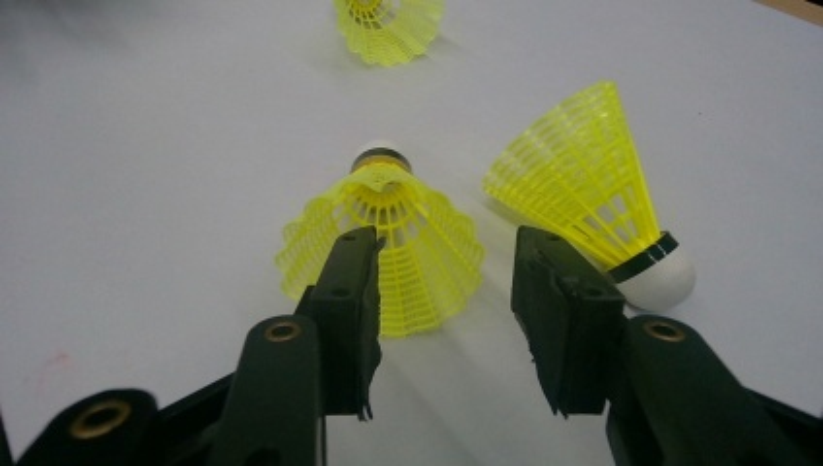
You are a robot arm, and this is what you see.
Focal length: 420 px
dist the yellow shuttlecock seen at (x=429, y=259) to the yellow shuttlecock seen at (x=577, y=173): 6.2 centimetres
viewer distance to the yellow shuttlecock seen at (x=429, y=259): 16.6 centimetres
